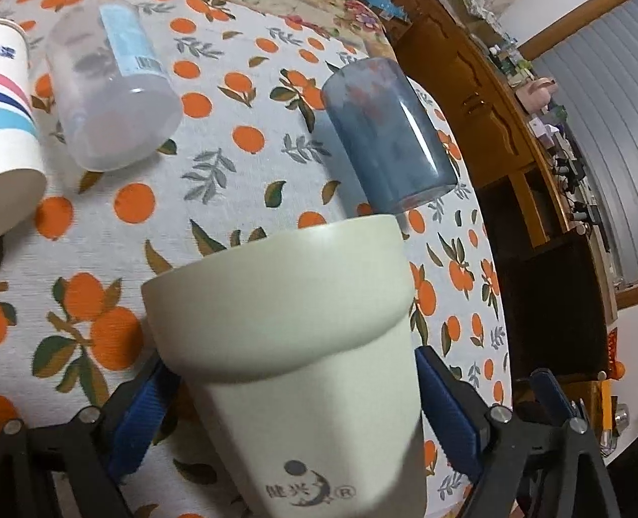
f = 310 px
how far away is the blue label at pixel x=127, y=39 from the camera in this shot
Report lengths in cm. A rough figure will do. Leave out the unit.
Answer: 9
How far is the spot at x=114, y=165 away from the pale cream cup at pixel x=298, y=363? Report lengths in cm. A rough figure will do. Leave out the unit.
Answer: 13
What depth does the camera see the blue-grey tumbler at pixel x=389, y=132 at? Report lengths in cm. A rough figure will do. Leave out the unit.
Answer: 17
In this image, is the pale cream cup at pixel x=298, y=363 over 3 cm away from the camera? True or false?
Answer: true
